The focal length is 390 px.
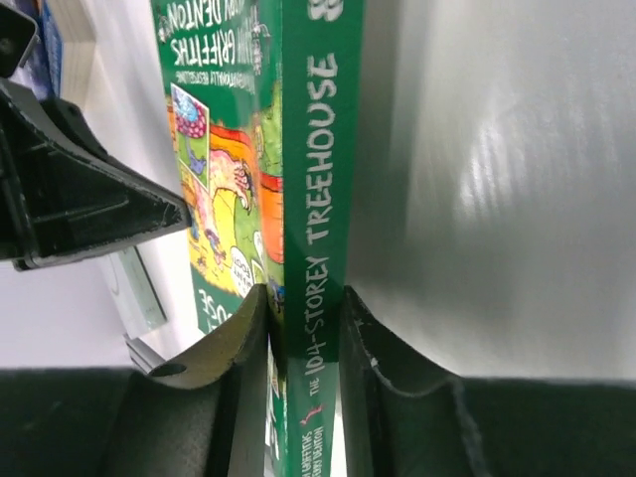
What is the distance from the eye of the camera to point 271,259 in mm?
119

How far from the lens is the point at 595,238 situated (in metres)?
0.088

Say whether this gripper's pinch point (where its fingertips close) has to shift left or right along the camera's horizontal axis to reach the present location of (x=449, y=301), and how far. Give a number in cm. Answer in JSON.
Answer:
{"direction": "right", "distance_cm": 4.6}

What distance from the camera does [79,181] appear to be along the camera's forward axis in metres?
0.211

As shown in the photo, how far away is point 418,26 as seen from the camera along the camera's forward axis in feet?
0.347

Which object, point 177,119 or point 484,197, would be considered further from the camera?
point 177,119

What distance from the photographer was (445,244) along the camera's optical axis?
0.120 metres

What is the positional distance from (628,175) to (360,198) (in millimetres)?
80

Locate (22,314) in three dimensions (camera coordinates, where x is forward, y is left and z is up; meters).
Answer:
(0.606, 0.465, -0.115)

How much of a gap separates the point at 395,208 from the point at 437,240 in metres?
0.019

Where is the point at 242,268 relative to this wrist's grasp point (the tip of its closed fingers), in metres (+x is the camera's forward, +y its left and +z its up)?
(0.012, 0.027, 0.009)

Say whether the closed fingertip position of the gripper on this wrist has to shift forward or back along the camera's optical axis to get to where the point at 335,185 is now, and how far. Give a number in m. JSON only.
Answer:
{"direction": "back", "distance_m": 0.041}

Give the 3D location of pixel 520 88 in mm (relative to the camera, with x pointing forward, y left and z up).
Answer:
(91, -48, 36)

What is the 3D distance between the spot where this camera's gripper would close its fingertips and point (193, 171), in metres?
0.081

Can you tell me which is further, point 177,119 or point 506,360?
point 177,119

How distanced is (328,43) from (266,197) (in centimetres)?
4.4

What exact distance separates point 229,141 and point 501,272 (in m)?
0.102

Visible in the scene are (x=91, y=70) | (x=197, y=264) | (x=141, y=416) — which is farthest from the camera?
(x=91, y=70)

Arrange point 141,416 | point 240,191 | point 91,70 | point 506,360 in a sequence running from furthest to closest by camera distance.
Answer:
1. point 91,70
2. point 240,191
3. point 506,360
4. point 141,416

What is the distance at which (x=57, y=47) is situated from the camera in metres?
0.314

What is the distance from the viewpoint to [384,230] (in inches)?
5.44

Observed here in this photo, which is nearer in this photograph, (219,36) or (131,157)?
(219,36)

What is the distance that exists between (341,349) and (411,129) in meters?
0.071

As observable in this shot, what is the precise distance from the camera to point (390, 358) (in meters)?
0.082

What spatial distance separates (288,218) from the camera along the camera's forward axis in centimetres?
10.7

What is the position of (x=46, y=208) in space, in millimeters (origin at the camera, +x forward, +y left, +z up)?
(208, 147, 18)

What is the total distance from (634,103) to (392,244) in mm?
77
